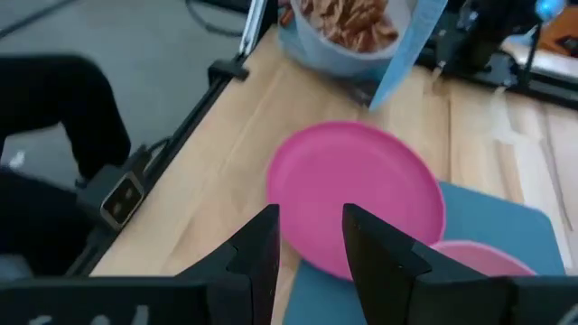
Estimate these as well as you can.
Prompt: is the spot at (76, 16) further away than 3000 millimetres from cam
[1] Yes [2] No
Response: [2]

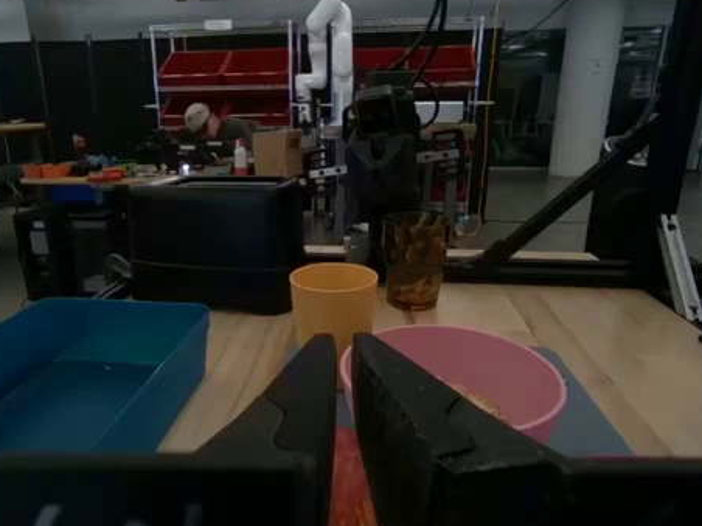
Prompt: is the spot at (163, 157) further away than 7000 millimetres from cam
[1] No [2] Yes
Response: [1]

